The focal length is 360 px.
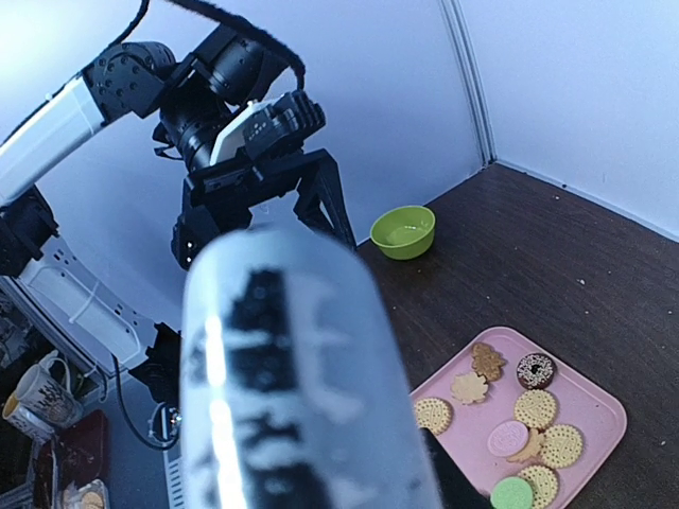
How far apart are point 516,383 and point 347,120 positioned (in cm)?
51.9

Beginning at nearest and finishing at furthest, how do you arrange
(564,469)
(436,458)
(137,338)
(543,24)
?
1. (436,458)
2. (564,469)
3. (137,338)
4. (543,24)

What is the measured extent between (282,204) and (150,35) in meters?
0.380

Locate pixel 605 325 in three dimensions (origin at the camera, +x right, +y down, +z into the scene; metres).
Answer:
(0.329, 0.093, 0.367)

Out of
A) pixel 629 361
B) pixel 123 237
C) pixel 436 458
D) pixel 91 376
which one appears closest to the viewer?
pixel 436 458

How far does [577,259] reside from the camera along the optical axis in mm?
462

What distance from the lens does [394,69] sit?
0.626 metres

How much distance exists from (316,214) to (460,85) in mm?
573

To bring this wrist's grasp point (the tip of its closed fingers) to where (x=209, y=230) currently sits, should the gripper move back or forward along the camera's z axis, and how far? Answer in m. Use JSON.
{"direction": "forward", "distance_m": 0.127}

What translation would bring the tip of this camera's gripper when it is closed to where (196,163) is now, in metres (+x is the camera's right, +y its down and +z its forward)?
(-0.118, -0.124, 0.170)

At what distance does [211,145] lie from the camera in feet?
0.848

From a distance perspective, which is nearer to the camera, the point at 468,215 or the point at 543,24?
the point at 543,24

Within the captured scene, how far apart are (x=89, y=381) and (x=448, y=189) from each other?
929 millimetres

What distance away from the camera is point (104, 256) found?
56.3 centimetres

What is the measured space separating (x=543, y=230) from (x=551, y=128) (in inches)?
8.26

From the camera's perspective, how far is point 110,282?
58.7cm

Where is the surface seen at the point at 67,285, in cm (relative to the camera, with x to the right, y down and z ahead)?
(-32.3, 4.0, 33.2)

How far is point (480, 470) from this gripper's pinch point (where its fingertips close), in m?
0.304

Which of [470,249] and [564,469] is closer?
[564,469]

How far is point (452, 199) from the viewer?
700 millimetres

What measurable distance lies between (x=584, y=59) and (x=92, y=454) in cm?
105.5

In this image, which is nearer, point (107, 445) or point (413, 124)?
point (107, 445)

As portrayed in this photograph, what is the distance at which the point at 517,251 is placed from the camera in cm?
52.4

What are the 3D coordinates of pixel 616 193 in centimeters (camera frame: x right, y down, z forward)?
(47.9, -10.3, 50.3)

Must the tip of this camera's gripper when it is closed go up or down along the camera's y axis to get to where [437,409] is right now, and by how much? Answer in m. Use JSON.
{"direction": "down", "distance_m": 0.124}

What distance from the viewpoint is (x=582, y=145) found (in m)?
0.525

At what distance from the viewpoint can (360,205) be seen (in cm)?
72.9
